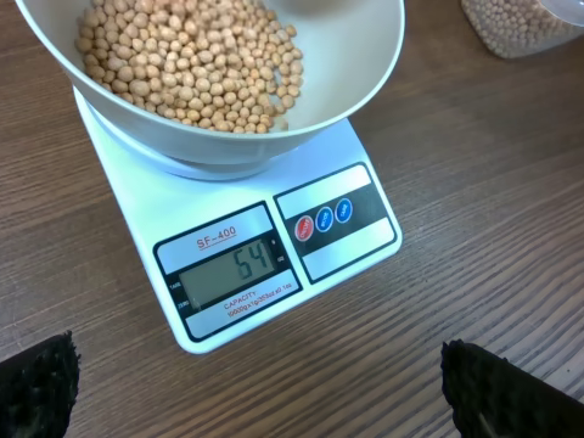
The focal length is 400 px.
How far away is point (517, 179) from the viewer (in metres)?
0.321

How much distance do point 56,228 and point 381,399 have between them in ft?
0.690

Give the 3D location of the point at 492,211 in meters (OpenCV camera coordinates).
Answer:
(0.150, -0.006, 0.304)

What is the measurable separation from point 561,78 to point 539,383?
1.302ft

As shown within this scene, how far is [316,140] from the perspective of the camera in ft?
0.811

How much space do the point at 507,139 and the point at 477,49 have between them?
0.287 feet

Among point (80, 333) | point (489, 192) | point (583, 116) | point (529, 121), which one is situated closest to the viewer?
point (80, 333)

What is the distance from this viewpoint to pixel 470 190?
0.303 m

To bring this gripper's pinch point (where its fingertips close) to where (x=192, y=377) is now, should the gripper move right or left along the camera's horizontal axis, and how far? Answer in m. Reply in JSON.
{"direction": "left", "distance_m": 0.047}

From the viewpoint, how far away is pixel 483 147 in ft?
1.050

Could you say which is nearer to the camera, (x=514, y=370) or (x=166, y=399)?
(x=514, y=370)

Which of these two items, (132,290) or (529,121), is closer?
(132,290)

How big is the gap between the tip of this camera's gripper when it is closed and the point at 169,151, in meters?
0.104

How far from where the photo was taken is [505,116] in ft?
1.110

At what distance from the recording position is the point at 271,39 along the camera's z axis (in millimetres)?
229

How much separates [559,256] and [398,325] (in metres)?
0.153

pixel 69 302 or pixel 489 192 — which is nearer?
pixel 69 302

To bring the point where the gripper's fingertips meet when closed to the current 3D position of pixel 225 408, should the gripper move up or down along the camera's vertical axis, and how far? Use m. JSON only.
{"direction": "down", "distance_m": 0.067}

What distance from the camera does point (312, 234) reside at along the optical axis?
0.767 ft

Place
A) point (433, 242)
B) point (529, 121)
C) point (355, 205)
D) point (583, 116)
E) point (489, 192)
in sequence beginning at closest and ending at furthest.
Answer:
point (355, 205) < point (433, 242) < point (489, 192) < point (529, 121) < point (583, 116)

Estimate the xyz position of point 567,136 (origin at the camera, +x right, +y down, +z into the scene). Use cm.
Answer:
(23.9, -7.1, 35.4)

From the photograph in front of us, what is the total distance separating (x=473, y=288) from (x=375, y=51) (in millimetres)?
177

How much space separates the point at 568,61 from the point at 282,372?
392mm

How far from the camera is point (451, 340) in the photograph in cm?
26.2

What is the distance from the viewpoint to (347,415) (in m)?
0.228

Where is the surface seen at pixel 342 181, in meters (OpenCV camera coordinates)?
(0.031, -0.023, 0.247)

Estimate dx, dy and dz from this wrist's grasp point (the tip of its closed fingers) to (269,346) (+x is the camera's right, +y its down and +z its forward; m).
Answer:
(-0.007, 0.039, 0.130)
